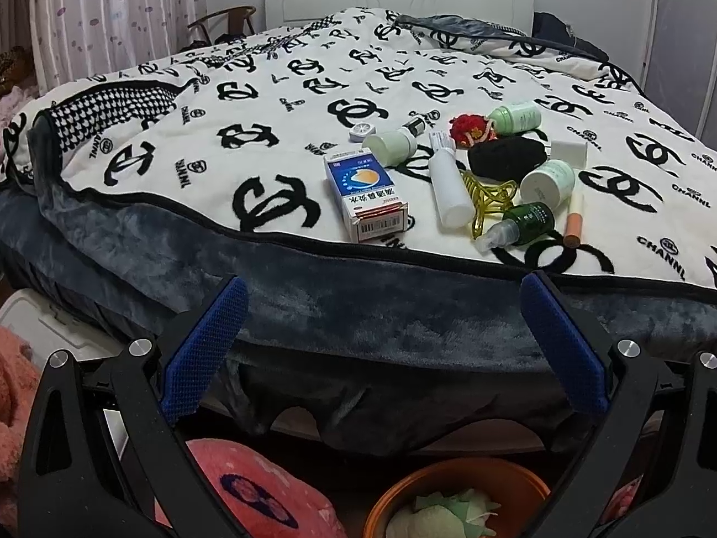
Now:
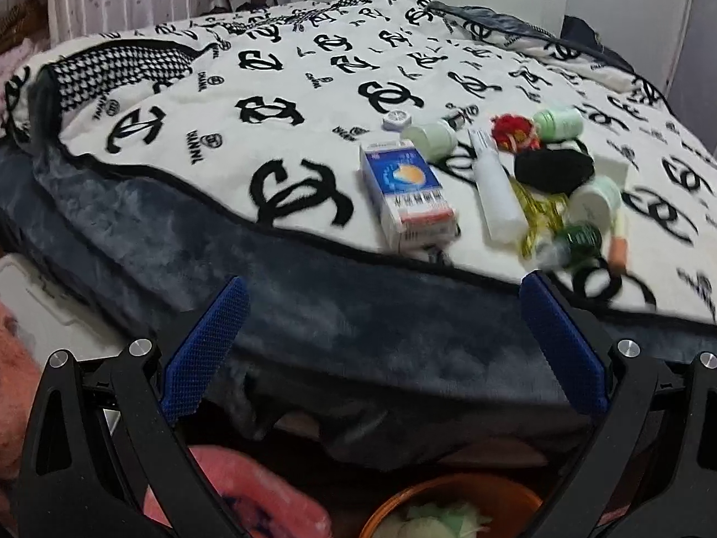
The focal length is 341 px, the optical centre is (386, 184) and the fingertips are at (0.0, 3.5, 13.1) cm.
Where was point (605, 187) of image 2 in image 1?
[554, 168]
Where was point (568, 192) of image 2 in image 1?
[519, 178]
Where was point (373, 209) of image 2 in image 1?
[337, 210]
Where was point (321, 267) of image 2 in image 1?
[293, 263]
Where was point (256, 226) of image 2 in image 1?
[238, 234]
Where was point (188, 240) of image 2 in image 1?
[181, 252]
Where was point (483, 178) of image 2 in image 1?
[436, 174]
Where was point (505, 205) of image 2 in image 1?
[452, 194]
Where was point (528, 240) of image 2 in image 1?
[476, 223]
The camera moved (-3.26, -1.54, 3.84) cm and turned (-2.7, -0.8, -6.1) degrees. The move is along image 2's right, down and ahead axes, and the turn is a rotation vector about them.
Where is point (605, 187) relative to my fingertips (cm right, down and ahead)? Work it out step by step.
Match in image 1: (554, 168)
Lens distortion: too large to triangulate
Depth by eye ~ 28.4 cm
Right of the camera ~ 21.6 cm
Down from the camera ~ 0.3 cm
Offset = (right, down, depth) - fingertips = (21.6, 0.3, 28.4) - (0.0, 3.5, 13.1) = (21.6, -3.2, 15.3) cm
Between the fingers? no
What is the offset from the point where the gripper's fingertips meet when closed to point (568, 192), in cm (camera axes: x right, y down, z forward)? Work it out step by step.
Match in image 1: (519, 178)
Lens distortion: too large to triangulate
Depth by eye ~ 31.9 cm
Right of the camera ~ 19.1 cm
Down from the camera ~ 0.9 cm
Offset = (right, down, depth) - fingertips = (19.1, 0.9, 31.9) - (0.0, 3.5, 13.1) = (19.1, -2.6, 18.8) cm
Between the fingers? no
